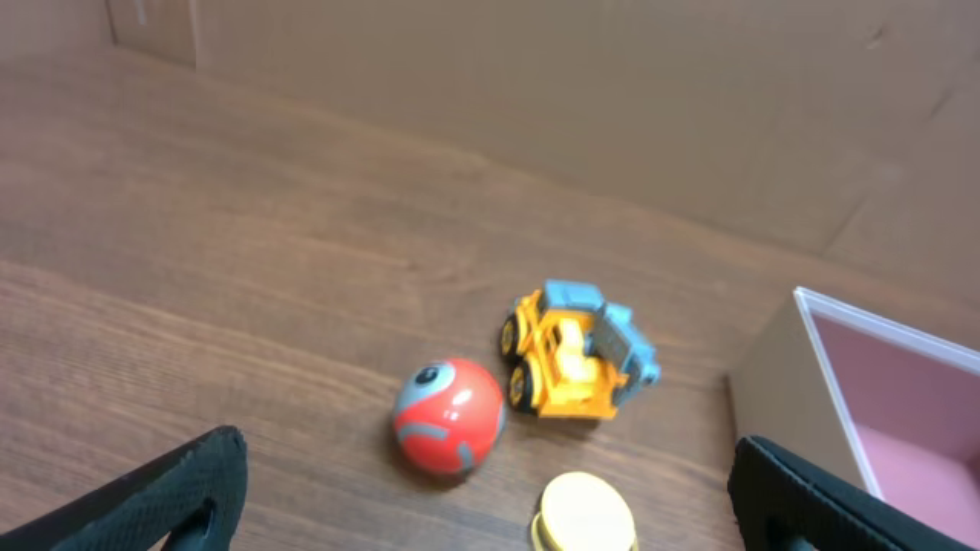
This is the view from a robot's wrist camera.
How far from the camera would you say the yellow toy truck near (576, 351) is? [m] It's about 0.288 m away.
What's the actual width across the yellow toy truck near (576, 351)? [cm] Best guess: 8.4 cm.
